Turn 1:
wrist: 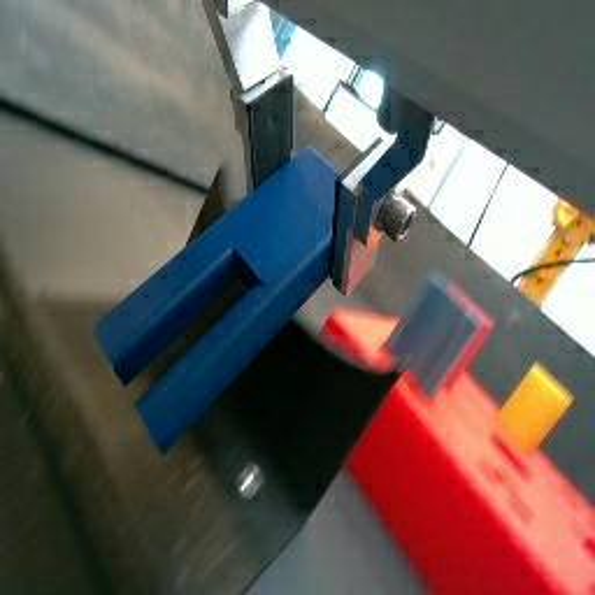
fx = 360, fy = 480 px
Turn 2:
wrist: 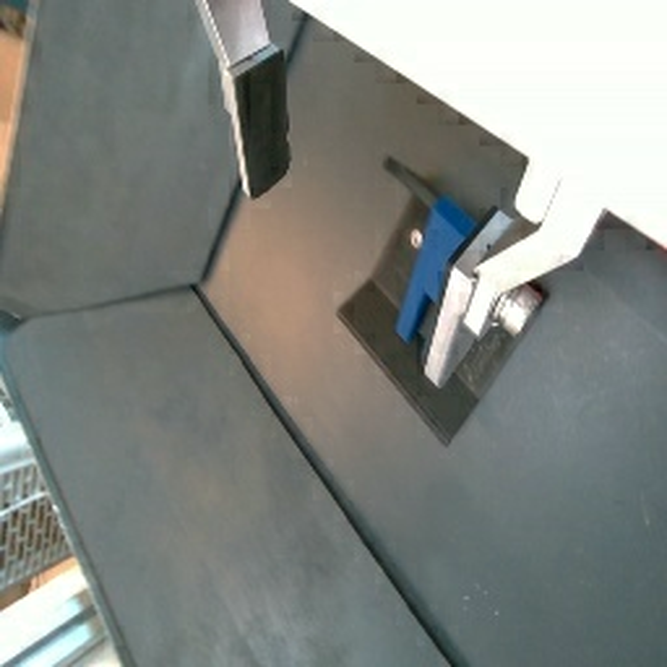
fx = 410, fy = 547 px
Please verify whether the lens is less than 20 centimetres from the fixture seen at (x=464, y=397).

no

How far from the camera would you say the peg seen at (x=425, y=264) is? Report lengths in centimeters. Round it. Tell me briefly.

About 28 centimetres from the camera.

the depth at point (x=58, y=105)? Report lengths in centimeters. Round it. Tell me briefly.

The depth is 39 centimetres.

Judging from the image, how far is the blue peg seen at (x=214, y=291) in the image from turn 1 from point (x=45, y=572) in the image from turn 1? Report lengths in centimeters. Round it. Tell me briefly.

Somewhere around 8 centimetres.

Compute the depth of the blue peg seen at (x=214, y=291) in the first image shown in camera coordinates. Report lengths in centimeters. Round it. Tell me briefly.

Close to 13 centimetres.

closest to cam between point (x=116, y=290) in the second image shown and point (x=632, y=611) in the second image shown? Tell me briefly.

It's point (x=632, y=611) in the second image shown.

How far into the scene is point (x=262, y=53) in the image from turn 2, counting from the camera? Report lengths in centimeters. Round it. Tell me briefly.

I'd say 13 centimetres.

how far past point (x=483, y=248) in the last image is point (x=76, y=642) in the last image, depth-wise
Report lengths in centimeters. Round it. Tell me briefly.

By about 27 centimetres.

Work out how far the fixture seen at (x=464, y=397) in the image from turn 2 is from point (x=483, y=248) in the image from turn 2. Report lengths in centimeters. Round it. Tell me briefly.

My estimate is 22 centimetres.

